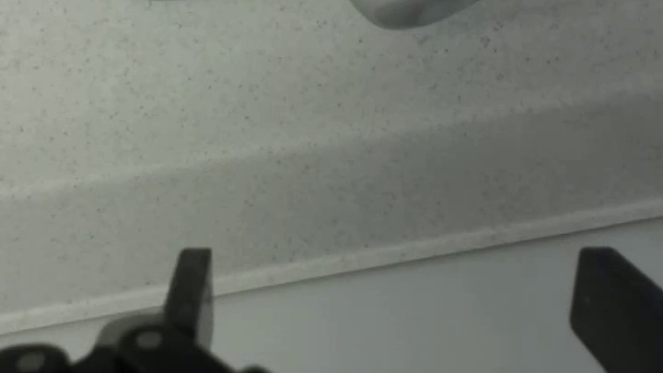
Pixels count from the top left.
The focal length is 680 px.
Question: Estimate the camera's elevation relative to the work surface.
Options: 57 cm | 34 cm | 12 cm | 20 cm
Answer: 34 cm

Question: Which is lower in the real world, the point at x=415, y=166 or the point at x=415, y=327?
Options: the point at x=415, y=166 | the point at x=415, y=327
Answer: the point at x=415, y=166

